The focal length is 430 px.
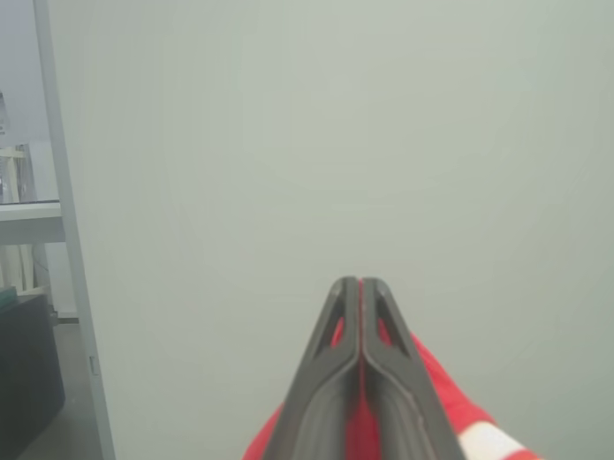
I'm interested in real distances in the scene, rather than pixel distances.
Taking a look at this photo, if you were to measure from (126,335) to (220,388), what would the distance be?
174mm

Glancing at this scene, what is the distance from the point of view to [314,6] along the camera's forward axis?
0.604 m

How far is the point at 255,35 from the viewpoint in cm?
62.7

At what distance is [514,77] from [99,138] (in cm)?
60.1

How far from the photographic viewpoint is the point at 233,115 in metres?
0.649

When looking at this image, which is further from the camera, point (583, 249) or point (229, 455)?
point (229, 455)

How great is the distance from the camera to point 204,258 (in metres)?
0.686

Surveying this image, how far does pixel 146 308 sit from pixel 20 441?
1.059 metres

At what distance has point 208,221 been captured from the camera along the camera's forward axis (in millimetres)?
678

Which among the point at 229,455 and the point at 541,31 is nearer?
the point at 541,31

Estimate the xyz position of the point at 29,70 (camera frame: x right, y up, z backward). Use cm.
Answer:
(-51.8, 30.0, -90.1)

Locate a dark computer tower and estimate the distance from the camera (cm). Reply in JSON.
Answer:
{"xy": [14, 372], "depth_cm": 138.6}

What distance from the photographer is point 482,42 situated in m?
0.561

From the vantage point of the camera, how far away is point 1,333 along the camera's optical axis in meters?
1.347

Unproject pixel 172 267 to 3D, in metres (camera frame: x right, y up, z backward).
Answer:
(-0.203, -0.060, -0.699)

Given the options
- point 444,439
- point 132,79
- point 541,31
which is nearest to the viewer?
point 444,439

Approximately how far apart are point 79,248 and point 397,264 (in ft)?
1.636

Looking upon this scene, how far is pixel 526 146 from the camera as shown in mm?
563
